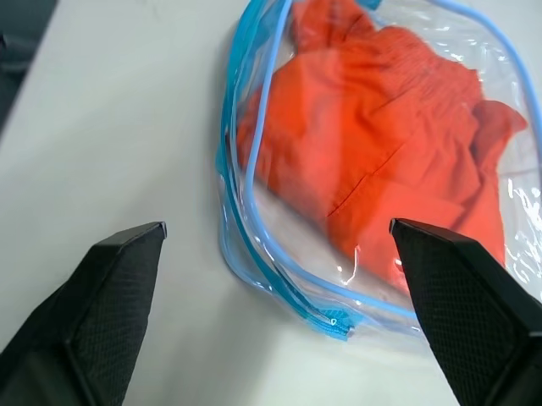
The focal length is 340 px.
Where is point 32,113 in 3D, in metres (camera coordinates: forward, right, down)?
(0.165, -0.115, -0.044)

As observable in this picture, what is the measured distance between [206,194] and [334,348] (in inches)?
4.14

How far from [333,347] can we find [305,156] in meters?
0.100

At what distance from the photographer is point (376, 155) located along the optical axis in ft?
0.596

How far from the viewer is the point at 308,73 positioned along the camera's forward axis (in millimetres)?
187

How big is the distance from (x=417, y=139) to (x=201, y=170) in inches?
4.99

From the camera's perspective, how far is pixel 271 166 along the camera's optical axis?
176mm

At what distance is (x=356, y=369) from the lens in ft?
0.553

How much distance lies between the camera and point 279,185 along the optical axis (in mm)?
175

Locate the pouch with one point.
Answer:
(253,211)

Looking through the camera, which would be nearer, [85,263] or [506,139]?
[85,263]

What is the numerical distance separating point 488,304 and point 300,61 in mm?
162

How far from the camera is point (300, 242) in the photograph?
17.3 centimetres

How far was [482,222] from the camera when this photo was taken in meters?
0.193

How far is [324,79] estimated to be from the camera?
19.1 centimetres

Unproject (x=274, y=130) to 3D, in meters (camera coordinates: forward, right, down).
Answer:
(0.177, 0.005, -0.037)

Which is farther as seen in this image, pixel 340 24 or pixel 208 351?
pixel 340 24

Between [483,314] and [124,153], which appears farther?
[124,153]
